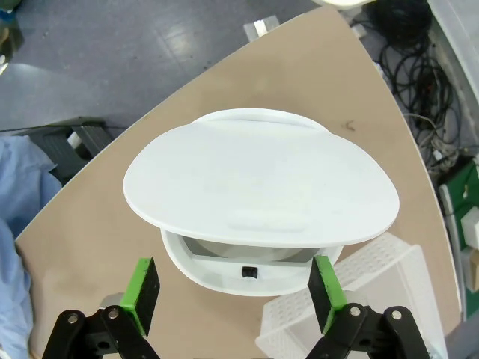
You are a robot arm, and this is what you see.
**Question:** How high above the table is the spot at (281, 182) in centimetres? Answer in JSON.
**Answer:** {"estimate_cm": 20.9}

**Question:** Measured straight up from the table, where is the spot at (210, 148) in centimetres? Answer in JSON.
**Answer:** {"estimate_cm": 18.4}

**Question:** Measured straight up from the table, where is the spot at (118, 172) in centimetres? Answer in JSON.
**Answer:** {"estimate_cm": 0.0}

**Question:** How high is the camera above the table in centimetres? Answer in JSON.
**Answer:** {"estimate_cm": 30.7}

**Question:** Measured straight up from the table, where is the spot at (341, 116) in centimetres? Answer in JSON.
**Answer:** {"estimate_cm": 0.0}

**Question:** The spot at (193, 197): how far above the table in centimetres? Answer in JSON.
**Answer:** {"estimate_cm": 22.2}

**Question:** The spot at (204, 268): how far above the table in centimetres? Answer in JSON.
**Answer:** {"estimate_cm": 12.9}

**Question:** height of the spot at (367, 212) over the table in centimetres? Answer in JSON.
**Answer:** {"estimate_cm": 22.2}

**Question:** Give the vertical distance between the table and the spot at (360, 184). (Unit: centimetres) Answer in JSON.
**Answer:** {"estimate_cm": 20.5}

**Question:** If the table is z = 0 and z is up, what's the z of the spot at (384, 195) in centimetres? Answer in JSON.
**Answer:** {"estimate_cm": 21.1}

